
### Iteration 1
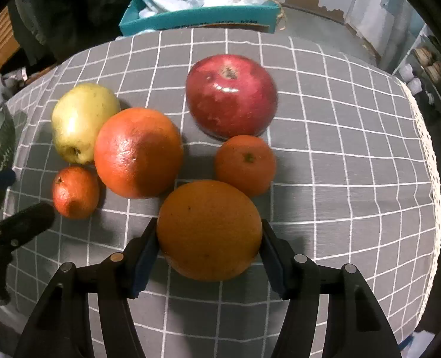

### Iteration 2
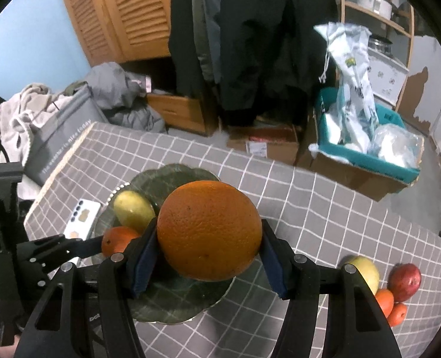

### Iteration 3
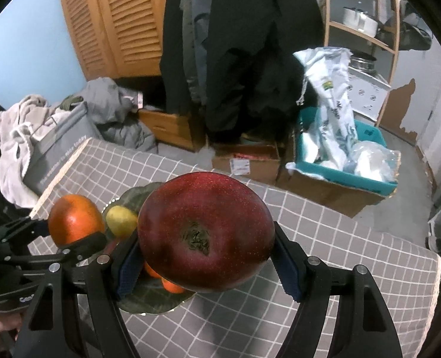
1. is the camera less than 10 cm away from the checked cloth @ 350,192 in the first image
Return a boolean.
False
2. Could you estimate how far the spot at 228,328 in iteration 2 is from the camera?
16.9 cm.
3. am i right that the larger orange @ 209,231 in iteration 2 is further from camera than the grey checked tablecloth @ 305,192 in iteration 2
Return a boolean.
False
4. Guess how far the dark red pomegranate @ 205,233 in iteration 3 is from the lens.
7.4 cm.
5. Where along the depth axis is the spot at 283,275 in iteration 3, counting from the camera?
8.0 cm.
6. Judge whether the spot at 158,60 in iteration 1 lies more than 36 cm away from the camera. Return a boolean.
False
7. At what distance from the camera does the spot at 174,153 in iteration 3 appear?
95.2 cm.
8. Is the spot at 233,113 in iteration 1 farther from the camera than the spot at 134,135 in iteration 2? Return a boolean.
False
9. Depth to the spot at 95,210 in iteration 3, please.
14.5 cm.
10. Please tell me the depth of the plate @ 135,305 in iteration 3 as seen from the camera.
23.4 cm.
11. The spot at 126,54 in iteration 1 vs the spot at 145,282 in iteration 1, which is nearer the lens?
The spot at 145,282 in iteration 1.
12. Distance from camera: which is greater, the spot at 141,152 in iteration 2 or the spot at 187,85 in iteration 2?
The spot at 187,85 in iteration 2.
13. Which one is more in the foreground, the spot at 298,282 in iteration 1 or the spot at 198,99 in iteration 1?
The spot at 298,282 in iteration 1.
